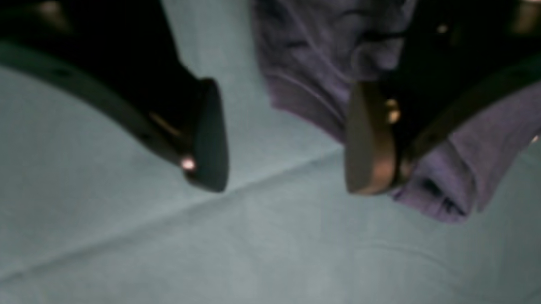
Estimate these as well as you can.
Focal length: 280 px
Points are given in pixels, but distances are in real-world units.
d(the spot at (78,264), the spot at (191,221)) - 6.4 cm
the spot at (384,33) depth estimate - 18.4 cm
the spot at (191,221) depth - 18.0 cm
the spot at (104,284) range from camera - 17.3 cm
the spot at (78,264) depth estimate - 16.7 cm
the spot at (113,239) depth - 17.0 cm
the spot at (304,18) camera range - 16.7 cm
the spot at (496,194) z distance from camera - 24.7 cm
